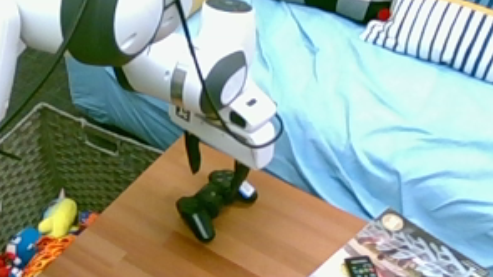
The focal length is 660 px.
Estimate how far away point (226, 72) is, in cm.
87.3
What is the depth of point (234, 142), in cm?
103.8
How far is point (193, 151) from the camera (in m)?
1.141
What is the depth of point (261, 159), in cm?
101.4
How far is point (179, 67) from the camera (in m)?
0.879
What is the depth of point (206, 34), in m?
0.893
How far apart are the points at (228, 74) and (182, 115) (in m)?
0.235
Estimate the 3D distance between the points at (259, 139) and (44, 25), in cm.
54.2
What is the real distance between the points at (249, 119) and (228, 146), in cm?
9.0
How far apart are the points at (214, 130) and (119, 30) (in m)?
0.577
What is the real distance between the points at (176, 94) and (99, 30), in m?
0.412
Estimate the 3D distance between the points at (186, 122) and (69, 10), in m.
0.625
